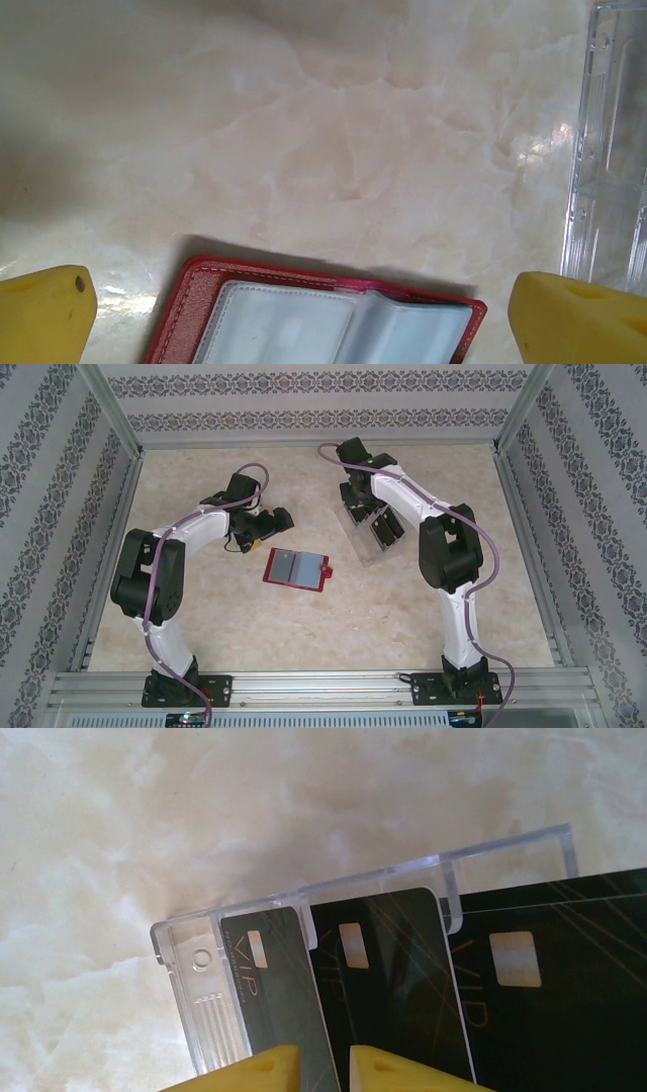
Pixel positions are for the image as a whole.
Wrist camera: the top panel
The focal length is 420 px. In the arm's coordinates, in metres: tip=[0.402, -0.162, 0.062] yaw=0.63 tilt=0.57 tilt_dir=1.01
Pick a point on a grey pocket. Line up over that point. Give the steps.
Grey pocket: pixel (274, 342)
Where the gripper would land: (226, 214)
Gap right in the image ≈ 0.016 m
Gap up in the image ≈ -0.055 m
Image right, in the arm's axes = (cos(yaw), sin(yaw)) = (cos(0.63), sin(0.63)) = (0.808, 0.589)
Image up, in the arm's axes = (-sin(yaw), cos(yaw)) = (-0.589, 0.808)
Move = gap right × image right + gap up × image up = 0.016 × (0.808, 0.589) + (-0.055) × (-0.589, 0.808) = (0.045, -0.035) m
Goal = tip + move = (0.402, -0.162) + (0.045, -0.035) = (0.447, -0.197) m
Length of the move = √(0.045² + (-0.035)²) = 0.057 m
Already lined up (within 0.02 m)? 0.057 ≥ 0.02, so no
